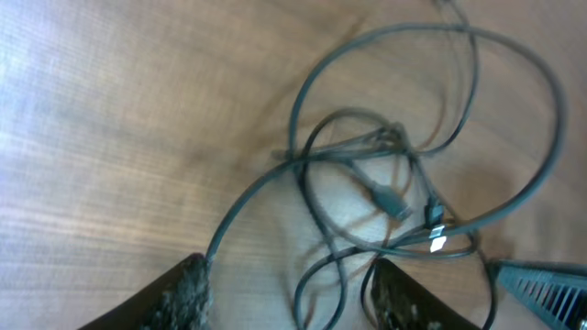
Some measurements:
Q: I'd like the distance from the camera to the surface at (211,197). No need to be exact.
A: About 16 centimeters.
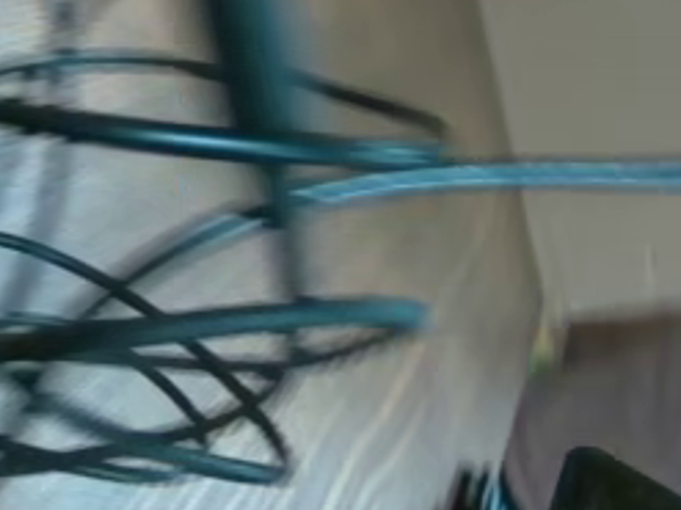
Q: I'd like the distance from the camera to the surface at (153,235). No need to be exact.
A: About 34 centimeters.
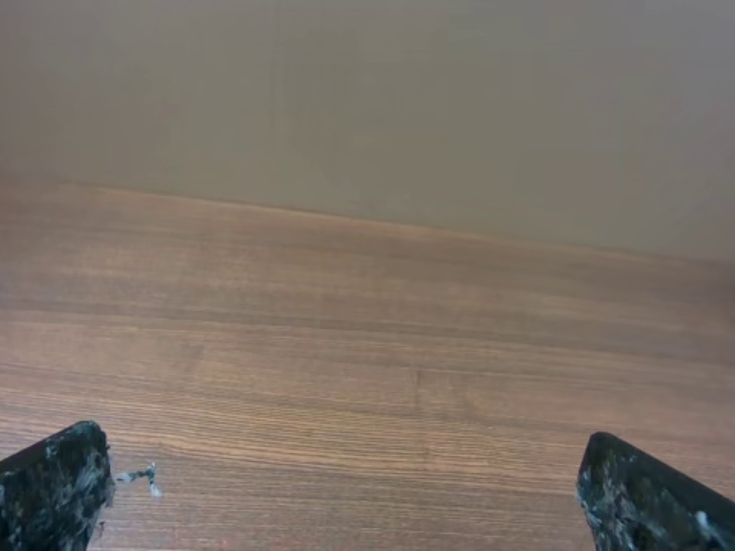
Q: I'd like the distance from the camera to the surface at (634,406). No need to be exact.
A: About 39 centimeters.
